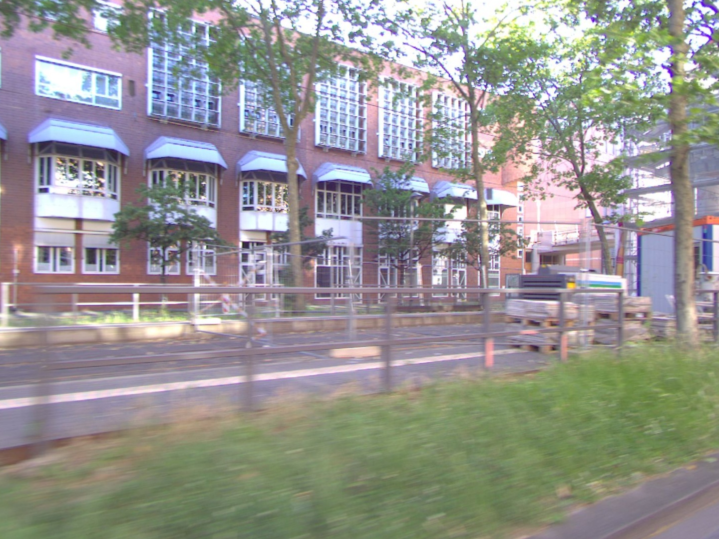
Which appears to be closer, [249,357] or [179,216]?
[249,357]

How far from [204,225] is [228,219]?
523 cm

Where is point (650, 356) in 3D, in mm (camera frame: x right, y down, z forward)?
(3659, 1049, 6462)

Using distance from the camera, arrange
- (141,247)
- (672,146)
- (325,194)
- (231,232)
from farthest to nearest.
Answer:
1. (325,194)
2. (231,232)
3. (141,247)
4. (672,146)

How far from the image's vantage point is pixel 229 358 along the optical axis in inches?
333

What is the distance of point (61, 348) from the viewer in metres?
9.05

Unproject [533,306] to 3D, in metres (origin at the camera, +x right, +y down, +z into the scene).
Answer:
(2.73, 0.57, 7.98)

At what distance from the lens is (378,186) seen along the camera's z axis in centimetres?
3212

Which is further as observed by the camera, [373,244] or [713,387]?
[373,244]

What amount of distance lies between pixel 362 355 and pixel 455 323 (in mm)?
9360

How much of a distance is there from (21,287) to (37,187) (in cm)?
498

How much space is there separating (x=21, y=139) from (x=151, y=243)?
310 inches

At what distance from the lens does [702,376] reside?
5.39 m

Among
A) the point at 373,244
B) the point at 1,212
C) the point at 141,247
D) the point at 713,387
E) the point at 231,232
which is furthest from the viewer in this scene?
the point at 373,244

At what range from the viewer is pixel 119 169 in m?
26.1

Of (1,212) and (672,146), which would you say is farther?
(1,212)

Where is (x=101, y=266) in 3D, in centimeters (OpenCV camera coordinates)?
(-1386, -16, 2548)

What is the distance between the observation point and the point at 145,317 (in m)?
12.9

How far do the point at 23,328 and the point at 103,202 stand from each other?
1702 centimetres

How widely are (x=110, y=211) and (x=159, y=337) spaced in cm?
1735

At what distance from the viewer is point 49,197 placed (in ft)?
77.3

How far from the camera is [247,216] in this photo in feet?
99.1

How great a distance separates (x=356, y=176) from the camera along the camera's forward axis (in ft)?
110
